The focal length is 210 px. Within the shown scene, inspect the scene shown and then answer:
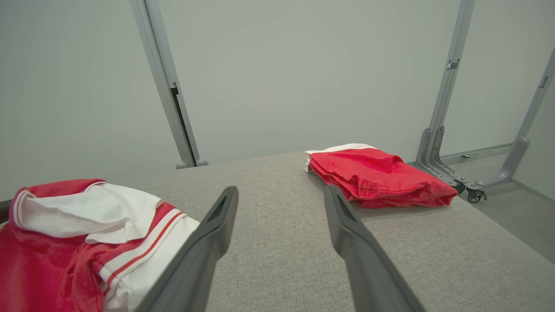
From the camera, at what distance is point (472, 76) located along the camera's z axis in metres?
0.838

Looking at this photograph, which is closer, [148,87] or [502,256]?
[502,256]

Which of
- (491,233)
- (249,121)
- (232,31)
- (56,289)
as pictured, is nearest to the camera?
(56,289)

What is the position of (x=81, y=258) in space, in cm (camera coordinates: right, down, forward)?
(-17.1, 7.4, 18.3)

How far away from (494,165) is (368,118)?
2.460 ft

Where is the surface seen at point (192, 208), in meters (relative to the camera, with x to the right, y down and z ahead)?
(-0.122, 0.051, 0.311)

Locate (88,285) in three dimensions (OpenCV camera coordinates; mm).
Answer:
(-153, 91, 168)

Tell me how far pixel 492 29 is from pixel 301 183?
1.045 m

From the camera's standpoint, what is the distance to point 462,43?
30.06 inches

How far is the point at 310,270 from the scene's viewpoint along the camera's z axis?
0.216 metres

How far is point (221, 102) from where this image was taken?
71.4 cm

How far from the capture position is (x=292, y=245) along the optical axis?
0.243 metres

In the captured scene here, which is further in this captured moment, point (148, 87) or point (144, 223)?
point (148, 87)

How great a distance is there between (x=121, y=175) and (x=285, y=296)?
2.605ft

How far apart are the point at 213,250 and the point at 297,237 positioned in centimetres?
18.8

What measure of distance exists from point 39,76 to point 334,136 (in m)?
0.955

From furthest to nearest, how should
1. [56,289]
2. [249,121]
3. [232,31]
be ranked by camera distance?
[249,121], [232,31], [56,289]

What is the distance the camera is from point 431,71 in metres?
0.795

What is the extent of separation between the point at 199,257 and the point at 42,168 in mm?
994

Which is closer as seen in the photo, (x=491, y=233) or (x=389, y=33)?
(x=491, y=233)

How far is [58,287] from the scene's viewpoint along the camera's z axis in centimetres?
19.3

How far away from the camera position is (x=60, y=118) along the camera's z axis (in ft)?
2.101

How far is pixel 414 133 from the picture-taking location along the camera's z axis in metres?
0.908
